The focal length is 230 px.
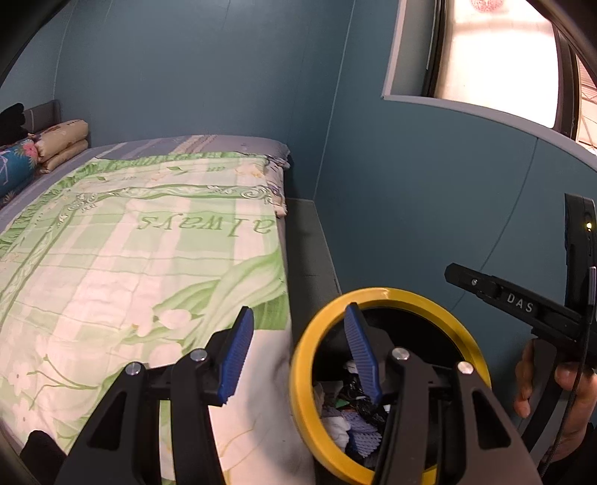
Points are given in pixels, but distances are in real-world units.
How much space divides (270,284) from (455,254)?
1.259 feet

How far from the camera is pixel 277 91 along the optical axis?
129.4 centimetres

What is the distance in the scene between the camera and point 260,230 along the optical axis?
517 mm

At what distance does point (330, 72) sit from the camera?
4.012 ft

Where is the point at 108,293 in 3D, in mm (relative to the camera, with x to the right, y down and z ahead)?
(-334, 69, 295)

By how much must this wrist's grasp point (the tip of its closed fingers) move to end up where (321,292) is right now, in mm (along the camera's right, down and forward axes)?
(104, 144, 917)

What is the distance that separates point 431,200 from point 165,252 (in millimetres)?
612

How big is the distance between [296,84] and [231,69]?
1.546ft

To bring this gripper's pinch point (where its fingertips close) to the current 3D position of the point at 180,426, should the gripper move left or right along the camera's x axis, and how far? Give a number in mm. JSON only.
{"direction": "left", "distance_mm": 33}

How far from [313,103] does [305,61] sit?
33.6 centimetres

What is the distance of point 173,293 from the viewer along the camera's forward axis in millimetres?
331

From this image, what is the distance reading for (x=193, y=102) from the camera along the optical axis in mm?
1260

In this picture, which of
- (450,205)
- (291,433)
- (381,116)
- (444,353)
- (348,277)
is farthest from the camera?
(348,277)

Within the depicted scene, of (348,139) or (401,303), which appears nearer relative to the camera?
(401,303)

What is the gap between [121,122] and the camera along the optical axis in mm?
1209

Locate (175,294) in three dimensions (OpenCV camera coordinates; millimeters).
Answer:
(-199, 67, 328)

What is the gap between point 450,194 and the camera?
0.419 metres

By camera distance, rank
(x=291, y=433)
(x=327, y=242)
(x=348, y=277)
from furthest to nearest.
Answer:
(x=327, y=242)
(x=348, y=277)
(x=291, y=433)

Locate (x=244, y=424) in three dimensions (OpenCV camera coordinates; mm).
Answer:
(-61, 192, 199)

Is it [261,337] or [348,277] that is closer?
[261,337]

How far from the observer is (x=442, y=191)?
446 mm

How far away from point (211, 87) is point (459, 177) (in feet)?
5.316

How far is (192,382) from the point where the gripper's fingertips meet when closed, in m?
0.077

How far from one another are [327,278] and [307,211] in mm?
711

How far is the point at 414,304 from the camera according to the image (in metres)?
0.303

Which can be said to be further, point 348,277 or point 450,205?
point 348,277

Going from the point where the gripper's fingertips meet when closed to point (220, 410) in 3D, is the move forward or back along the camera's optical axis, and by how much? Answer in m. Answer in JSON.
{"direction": "forward", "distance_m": 0.074}
